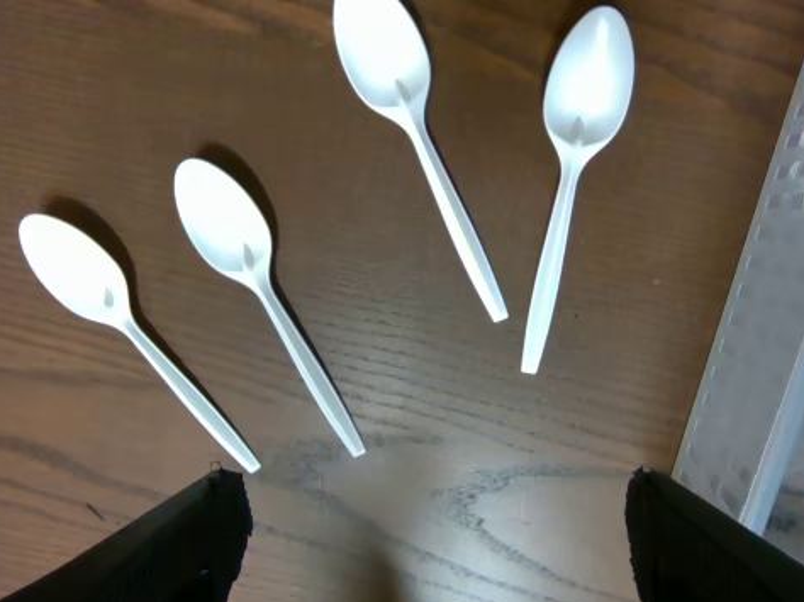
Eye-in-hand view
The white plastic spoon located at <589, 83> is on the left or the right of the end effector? Right.
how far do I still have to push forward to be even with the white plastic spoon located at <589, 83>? I'd say 18.8 cm.
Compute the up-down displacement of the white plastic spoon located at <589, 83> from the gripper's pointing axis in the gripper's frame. I'd say 5.4 cm up.
